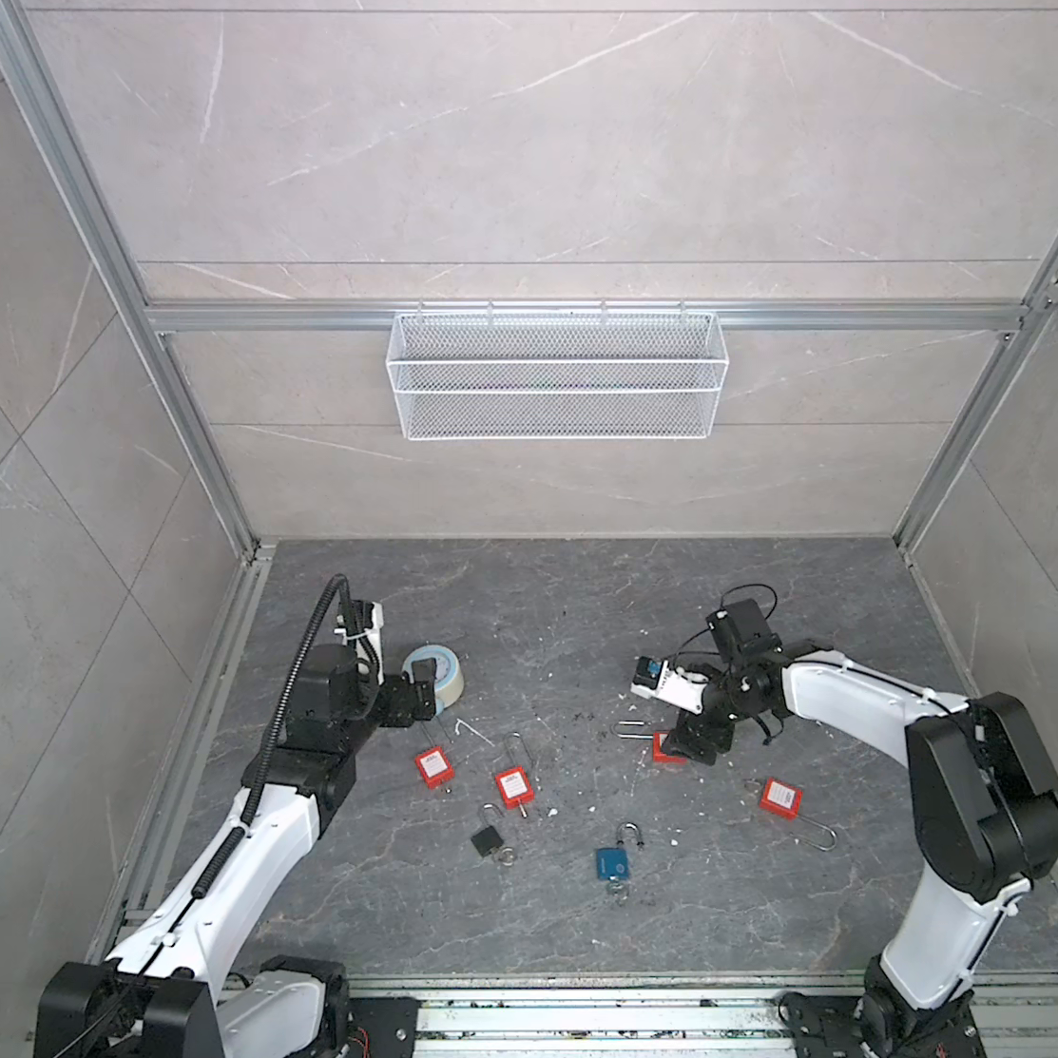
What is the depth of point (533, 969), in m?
0.798
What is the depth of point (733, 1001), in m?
0.788
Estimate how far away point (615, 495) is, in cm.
121.1
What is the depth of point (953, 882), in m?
0.516
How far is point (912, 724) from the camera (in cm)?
53.7
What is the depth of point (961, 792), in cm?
49.8
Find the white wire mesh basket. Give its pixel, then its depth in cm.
(669, 374), 91.9 cm
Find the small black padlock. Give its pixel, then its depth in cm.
(488, 839), 89.3 cm
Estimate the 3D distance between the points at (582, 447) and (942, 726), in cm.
73.8
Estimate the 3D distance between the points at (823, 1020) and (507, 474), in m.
0.865
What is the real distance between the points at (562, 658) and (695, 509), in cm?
37.9
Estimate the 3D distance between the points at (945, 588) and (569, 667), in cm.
66.9
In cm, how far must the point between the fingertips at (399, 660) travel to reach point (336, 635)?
13.4
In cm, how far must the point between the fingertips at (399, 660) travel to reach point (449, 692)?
14.7
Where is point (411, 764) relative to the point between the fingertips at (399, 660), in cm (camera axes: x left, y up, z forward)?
0.5, -15.3, 9.9
